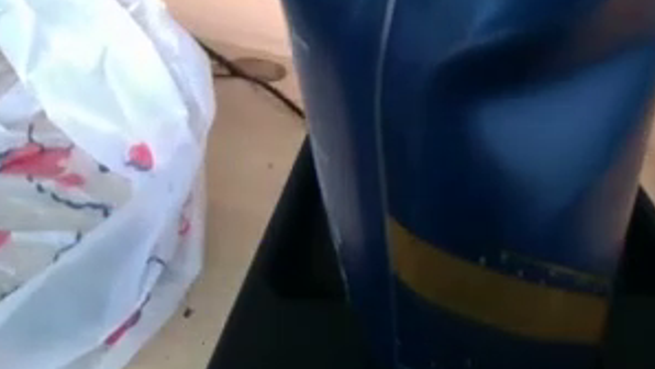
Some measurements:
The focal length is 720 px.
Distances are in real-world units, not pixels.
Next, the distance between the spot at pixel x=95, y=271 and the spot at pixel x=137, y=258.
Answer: About 2.0 cm
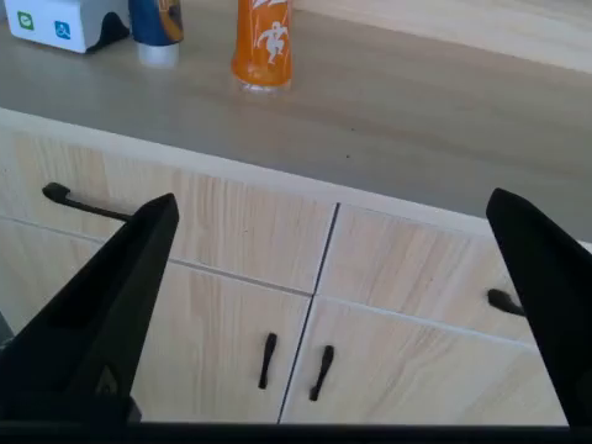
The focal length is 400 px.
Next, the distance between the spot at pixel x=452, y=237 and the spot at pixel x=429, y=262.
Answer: About 3.8 cm
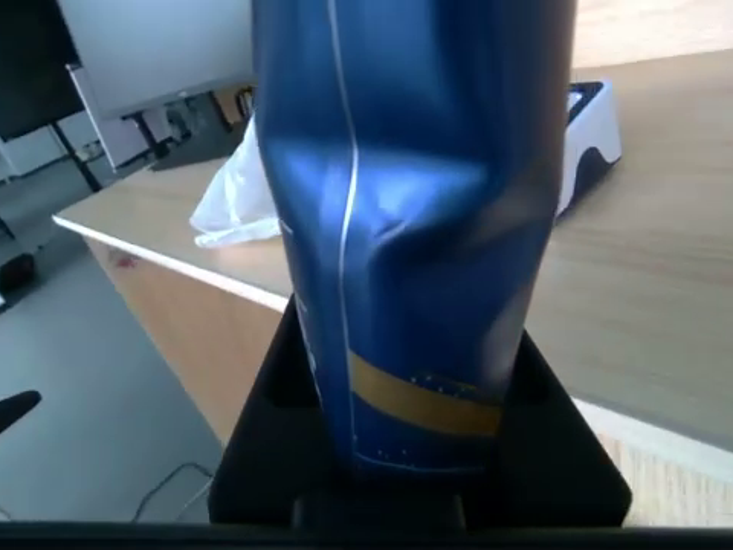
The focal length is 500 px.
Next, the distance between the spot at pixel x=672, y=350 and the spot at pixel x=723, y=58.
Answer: About 40.3 cm
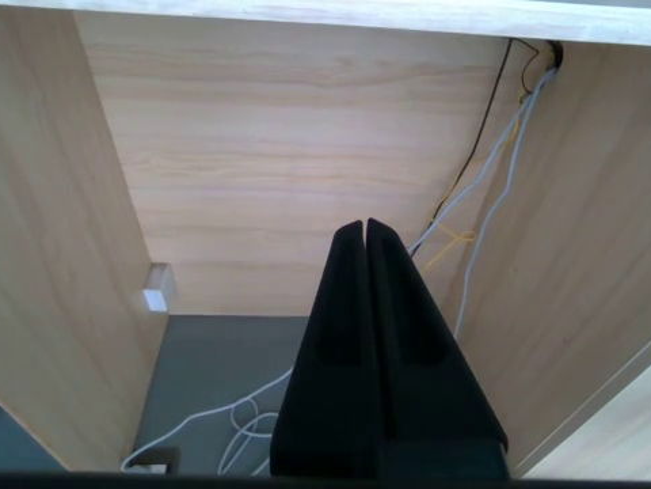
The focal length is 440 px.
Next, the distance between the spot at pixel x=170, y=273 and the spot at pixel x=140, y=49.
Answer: About 49.9 cm
